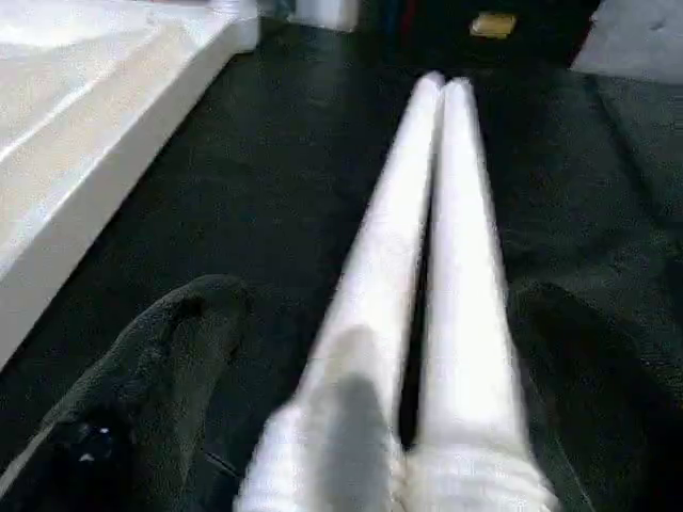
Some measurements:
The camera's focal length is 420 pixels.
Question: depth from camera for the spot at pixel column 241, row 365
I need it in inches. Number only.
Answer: 7.5

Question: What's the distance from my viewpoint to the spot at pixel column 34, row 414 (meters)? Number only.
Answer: 0.167

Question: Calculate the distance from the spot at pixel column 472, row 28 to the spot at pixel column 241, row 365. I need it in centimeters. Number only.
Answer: 49.5

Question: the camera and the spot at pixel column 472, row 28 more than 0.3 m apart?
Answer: yep

